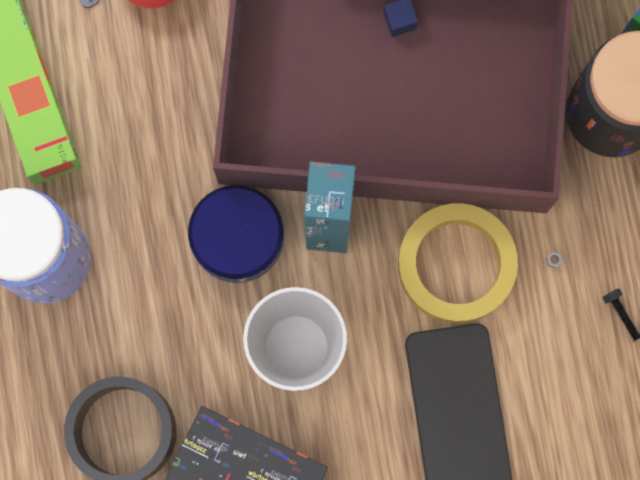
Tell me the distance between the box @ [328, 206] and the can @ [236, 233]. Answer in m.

~0.17 metres

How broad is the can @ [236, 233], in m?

~0.08 metres

